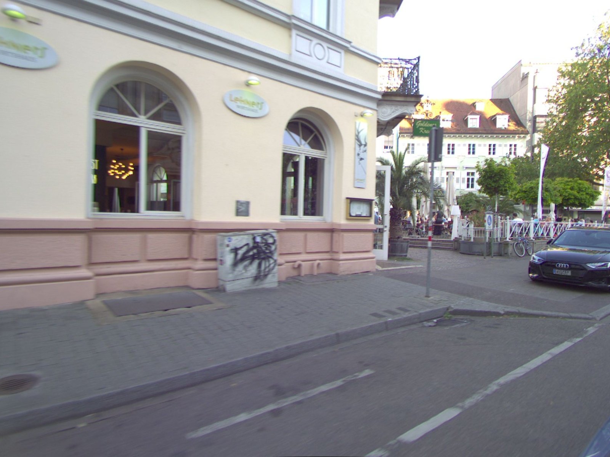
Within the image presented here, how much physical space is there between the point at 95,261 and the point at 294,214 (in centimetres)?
419

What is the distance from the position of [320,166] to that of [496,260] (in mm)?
7156

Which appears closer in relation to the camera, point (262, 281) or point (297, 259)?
point (262, 281)

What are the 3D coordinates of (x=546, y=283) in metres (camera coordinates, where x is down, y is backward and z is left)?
(1.26, -8.71, -5.71)

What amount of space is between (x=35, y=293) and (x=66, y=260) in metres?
0.56

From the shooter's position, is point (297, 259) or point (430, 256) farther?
point (430, 256)

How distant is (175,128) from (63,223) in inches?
99.6

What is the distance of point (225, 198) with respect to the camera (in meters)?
7.35

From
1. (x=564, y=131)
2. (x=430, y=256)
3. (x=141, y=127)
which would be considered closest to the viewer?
(x=141, y=127)

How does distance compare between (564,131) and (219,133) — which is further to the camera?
(564,131)

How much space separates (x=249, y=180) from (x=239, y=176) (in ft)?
0.83

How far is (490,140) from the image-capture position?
143ft

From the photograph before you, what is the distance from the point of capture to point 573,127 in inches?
1114

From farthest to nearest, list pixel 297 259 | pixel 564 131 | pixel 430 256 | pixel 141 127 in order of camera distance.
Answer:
pixel 564 131, pixel 430 256, pixel 297 259, pixel 141 127

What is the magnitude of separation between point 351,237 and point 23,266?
6454 millimetres

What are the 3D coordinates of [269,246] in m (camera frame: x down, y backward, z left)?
(0.34, -7.43, 0.69)

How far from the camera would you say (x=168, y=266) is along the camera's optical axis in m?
6.96

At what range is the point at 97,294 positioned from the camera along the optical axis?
617cm

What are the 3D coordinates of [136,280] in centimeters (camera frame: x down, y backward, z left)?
(86, -664, 288)

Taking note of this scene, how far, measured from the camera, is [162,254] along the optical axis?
6962 millimetres

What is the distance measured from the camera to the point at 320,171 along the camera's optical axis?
32.2 ft

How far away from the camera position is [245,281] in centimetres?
718

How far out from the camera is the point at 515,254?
15056mm
